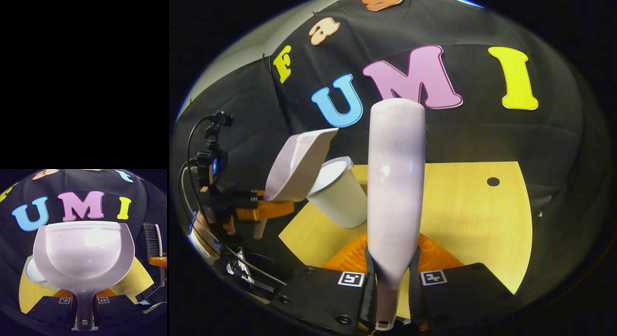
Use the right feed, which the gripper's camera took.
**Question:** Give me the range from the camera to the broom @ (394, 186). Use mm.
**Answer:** Looks like 89 millimeters.

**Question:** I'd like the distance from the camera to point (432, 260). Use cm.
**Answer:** It's about 8.4 centimeters away.

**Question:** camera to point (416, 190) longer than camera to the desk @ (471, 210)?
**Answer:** no

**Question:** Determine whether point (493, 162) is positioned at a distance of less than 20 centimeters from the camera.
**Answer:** no

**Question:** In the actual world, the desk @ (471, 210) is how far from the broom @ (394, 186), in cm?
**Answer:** Close to 44.5 centimeters.

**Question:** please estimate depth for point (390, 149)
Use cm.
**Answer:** Maybe 8.9 centimeters.

